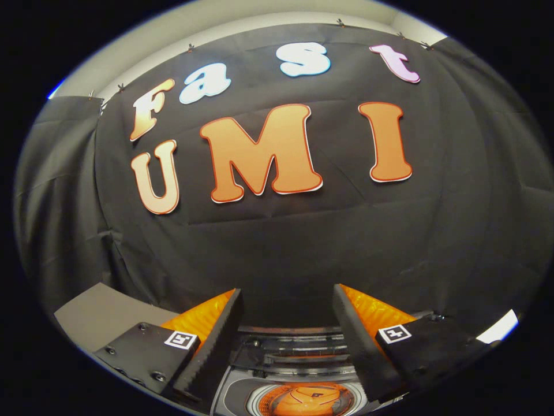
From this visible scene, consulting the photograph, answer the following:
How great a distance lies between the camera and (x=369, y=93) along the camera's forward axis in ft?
1.56

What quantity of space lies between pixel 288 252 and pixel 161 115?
2.722ft

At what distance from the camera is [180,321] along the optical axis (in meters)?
0.08

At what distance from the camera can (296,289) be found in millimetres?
627

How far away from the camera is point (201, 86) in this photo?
550 millimetres

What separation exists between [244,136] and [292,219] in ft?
1.15

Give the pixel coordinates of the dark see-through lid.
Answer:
[289, 354]

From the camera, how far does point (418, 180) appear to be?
1.640 ft

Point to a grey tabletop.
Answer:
(98, 312)

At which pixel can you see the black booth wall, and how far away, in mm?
(281, 248), 607 mm

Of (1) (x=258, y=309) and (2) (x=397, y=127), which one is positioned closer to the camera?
(2) (x=397, y=127)

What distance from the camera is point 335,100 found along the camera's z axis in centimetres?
50.0

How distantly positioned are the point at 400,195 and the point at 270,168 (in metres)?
0.45

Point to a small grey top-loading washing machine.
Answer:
(235, 398)

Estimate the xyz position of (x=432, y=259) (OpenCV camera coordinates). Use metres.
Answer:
(0.641, 0.245, 0.534)

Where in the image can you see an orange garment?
[307,401]

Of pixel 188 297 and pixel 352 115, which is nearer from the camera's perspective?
pixel 352 115

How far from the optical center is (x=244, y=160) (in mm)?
571

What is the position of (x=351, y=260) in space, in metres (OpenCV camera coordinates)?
(0.254, 0.205, 0.578)

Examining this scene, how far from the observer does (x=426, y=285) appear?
55.7 cm

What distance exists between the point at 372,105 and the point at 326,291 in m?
0.79

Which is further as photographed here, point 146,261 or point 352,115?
point 146,261
